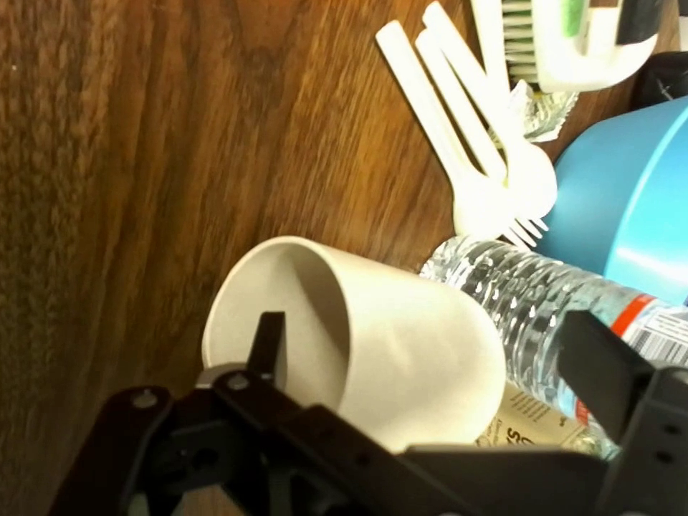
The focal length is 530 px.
Q1. how far behind pixel x=109, y=463, depth-wise, is pixel x=263, y=269?
A1. approximately 0.121 m

